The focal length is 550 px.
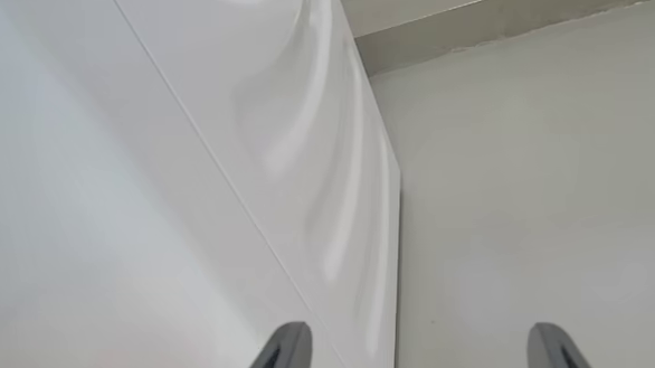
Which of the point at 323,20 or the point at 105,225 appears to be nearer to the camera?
the point at 105,225

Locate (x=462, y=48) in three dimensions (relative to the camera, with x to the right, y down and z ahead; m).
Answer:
(0.235, -0.235, 0.971)

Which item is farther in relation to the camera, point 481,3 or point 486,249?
point 481,3

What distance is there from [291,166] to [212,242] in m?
0.12

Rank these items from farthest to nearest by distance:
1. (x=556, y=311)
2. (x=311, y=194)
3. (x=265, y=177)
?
(x=556, y=311) → (x=311, y=194) → (x=265, y=177)

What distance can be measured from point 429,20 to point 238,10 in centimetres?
67.1

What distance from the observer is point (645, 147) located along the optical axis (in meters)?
0.61

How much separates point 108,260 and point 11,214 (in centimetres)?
4.1

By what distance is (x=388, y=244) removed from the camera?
582 mm

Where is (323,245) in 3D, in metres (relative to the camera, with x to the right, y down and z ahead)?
(-0.003, 0.044, 0.392)

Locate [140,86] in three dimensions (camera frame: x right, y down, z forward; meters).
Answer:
(-0.074, -0.038, 0.237)

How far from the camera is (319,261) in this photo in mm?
376

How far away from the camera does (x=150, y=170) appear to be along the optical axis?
231 mm

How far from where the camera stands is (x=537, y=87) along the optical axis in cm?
80.3

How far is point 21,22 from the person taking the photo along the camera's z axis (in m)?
0.19

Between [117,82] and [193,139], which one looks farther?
[193,139]

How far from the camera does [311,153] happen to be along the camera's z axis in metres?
0.41

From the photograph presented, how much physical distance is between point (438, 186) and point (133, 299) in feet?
1.62

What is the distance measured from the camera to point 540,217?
1.946 feet

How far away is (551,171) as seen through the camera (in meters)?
0.65

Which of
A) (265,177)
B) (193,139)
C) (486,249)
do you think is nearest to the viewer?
(193,139)

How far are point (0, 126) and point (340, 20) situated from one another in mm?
411

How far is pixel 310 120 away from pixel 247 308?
185 millimetres
